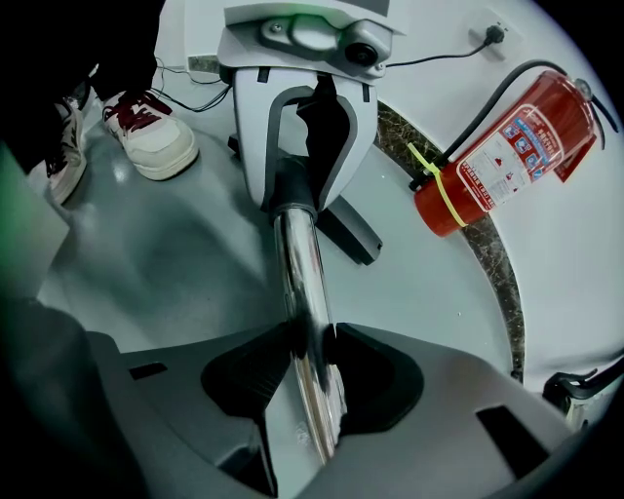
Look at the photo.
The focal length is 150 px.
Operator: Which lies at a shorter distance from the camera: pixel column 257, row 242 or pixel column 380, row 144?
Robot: pixel column 257, row 242
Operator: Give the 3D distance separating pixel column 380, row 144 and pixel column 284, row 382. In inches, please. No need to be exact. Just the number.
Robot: 19
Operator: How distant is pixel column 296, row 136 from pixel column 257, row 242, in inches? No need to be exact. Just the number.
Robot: 9
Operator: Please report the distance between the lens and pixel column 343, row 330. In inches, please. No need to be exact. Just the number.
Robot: 3
